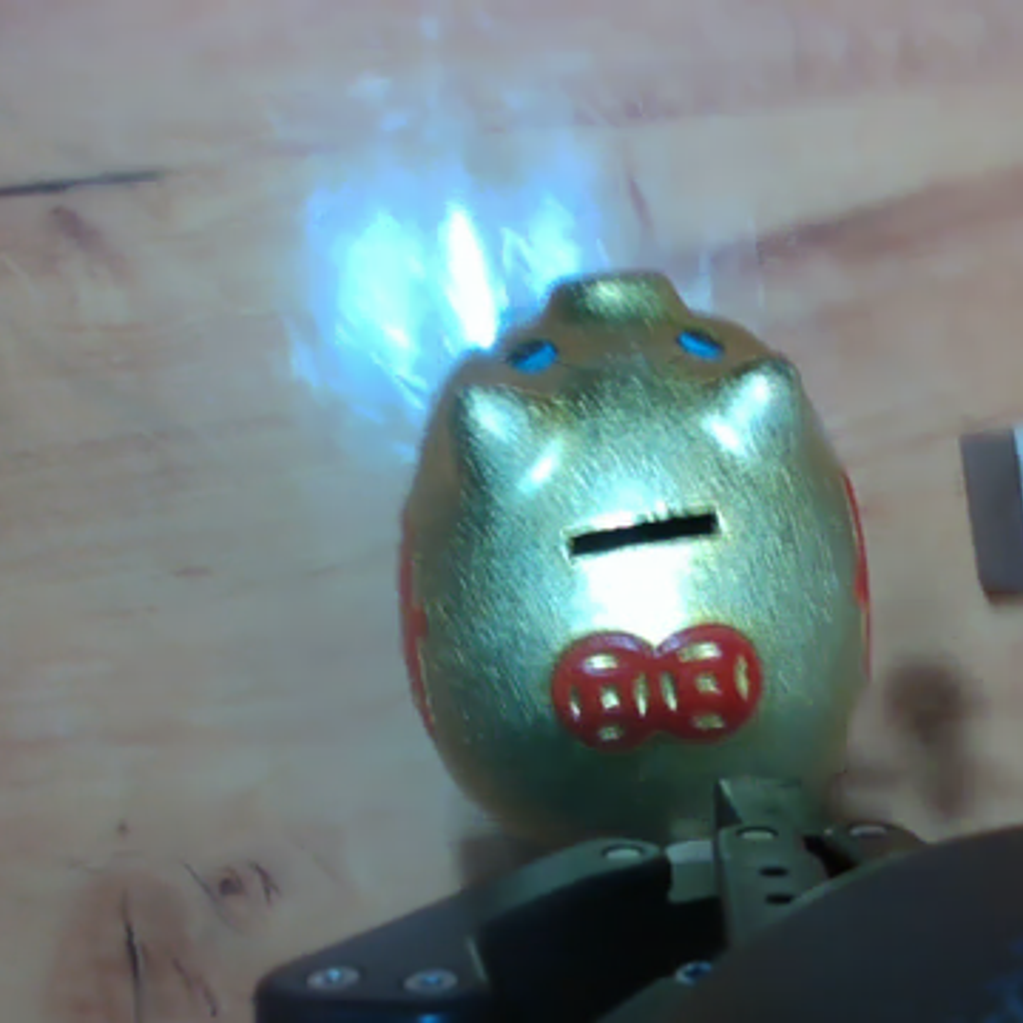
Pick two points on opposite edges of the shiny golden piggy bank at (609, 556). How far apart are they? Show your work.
Real size ≈ 12.0 cm
Endpoints: (402, 556), (862, 556)
Size in the image = 862 - 402 = 460 px
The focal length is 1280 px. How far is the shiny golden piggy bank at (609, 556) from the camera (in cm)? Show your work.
Distance = focal length * real size / size in the image = 1280 * 12.0 / 460 = 33.4 cm
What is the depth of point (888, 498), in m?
0.429
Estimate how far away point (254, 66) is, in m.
0.416
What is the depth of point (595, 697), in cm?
30.4
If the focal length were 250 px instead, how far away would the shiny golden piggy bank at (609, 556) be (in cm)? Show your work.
Distance = focal length * real size / size in the image = 250 * 12.0 / 460 = 6.5 cm
